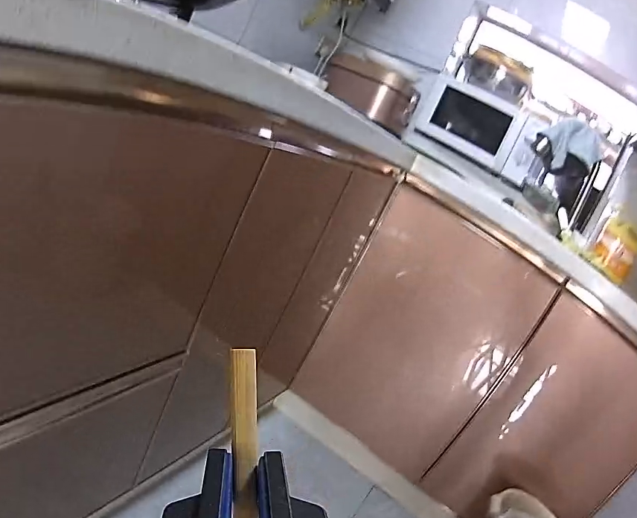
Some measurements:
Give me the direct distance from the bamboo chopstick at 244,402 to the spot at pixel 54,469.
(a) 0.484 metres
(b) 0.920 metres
a
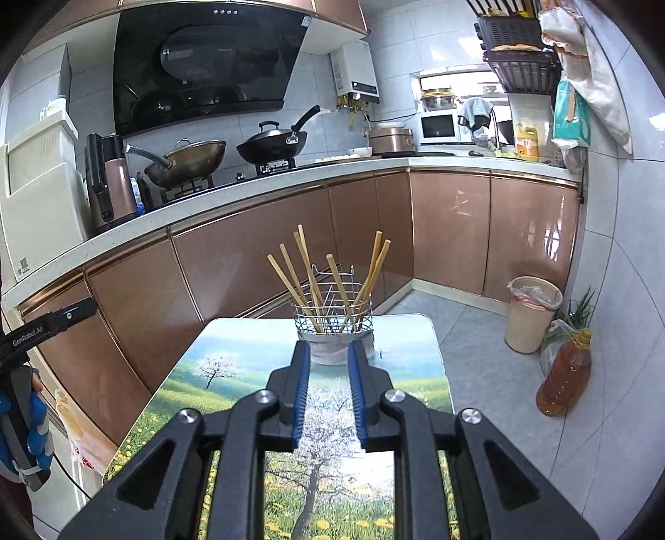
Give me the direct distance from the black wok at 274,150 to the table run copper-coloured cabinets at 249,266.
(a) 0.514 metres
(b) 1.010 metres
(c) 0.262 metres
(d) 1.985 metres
a
